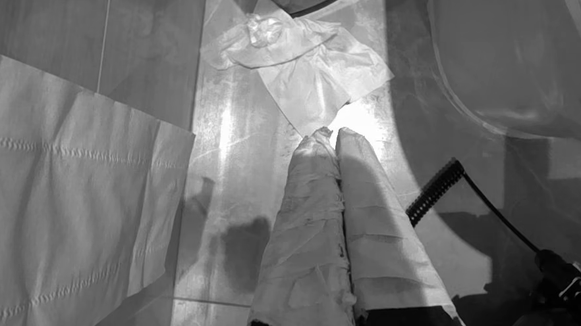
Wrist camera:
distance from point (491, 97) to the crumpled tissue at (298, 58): 28cm
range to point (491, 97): 58cm
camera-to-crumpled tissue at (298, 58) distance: 64cm
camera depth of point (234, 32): 65cm
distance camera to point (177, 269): 62cm
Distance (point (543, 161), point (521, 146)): 4cm
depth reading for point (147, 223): 25cm
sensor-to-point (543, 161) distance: 64cm
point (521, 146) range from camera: 64cm
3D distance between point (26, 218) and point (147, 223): 11cm
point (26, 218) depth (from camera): 14cm
